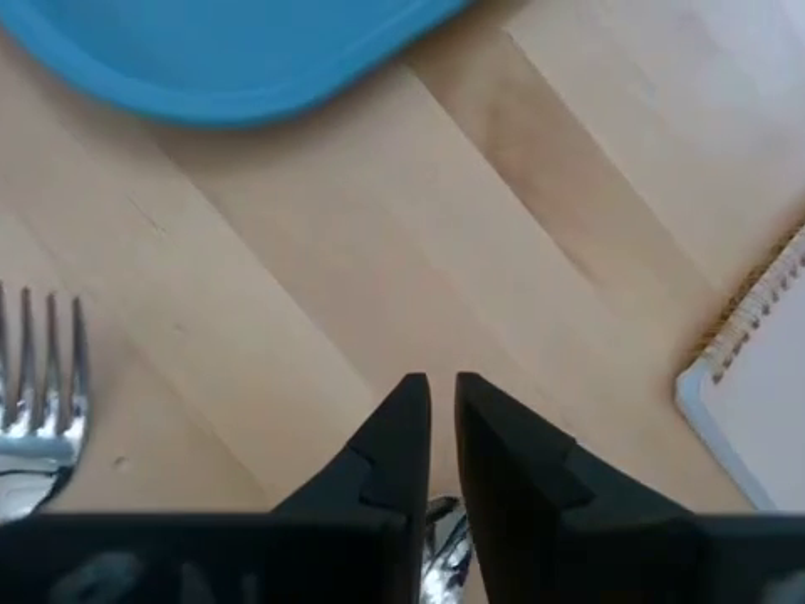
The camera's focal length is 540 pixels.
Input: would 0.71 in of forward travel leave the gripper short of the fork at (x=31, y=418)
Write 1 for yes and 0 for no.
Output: 1
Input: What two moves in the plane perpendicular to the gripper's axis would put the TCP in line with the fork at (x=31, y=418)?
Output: In the gripper's own frame, pointing the fingers straight at the fork at (x=31, y=418) calls for a shift of 0.115 m left and 0.029 m down.
